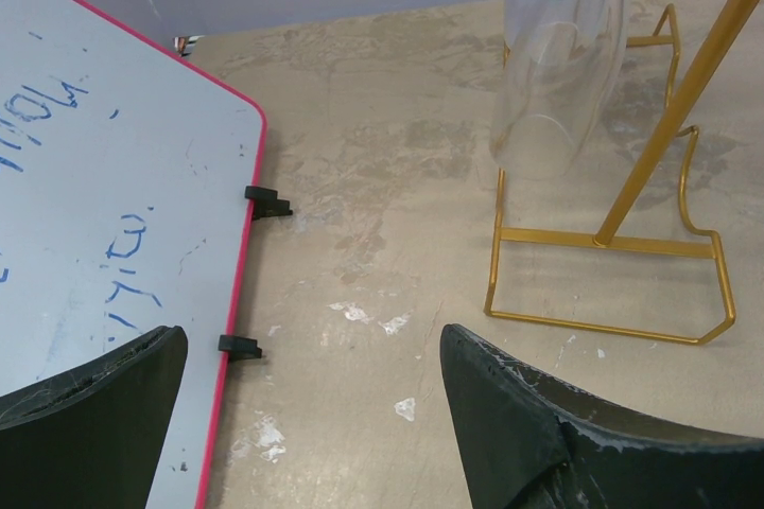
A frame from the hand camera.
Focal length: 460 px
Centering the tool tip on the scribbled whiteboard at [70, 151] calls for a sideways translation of 19.7 cm to the left.
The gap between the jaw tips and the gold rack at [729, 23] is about 21.5 cm.
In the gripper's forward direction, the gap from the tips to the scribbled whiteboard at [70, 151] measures 21.7 cm.
